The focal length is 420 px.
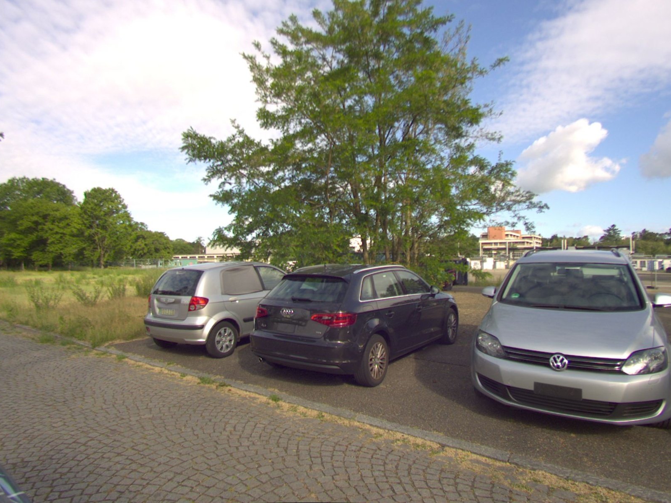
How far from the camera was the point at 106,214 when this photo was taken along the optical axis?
2117 inches

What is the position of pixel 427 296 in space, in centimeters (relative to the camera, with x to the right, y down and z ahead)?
(140, 67, 654)

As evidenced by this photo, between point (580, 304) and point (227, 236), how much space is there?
31.2 feet

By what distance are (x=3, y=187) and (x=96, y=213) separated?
3906 centimetres

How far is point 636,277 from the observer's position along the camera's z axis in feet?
17.3

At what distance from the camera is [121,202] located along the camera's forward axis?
57.6 m

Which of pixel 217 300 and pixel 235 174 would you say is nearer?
pixel 217 300

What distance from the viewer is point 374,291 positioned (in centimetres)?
539

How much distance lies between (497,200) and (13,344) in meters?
14.6

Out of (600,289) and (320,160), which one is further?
(320,160)

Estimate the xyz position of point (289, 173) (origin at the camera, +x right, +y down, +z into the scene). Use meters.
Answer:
(-1.34, -2.15, 11.84)

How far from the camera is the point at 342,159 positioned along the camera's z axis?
36.6ft

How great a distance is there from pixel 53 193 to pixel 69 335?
274 feet

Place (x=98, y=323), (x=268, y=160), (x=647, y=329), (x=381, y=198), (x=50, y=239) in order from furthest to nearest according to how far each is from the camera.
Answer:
(x=50, y=239)
(x=381, y=198)
(x=268, y=160)
(x=98, y=323)
(x=647, y=329)

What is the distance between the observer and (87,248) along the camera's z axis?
174ft

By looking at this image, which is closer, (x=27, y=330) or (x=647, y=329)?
(x=647, y=329)

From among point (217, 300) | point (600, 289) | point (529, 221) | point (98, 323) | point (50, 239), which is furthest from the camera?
point (50, 239)

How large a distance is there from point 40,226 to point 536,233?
228 feet

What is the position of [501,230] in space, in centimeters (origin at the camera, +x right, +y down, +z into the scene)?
(549, -68, 1419)

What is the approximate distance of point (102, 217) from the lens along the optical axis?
53.0 meters

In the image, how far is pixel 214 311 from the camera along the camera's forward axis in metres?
6.41

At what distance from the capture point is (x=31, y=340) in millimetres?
8399

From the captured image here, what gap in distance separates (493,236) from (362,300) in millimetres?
11009
